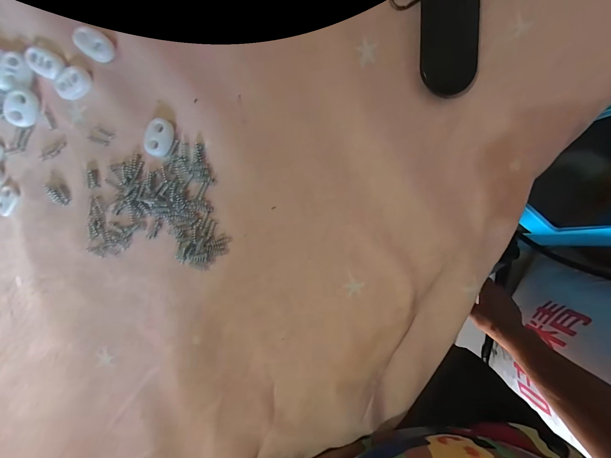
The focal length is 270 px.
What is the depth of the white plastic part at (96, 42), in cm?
15.7
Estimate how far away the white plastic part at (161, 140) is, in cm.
16.0
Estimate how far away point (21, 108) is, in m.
0.16
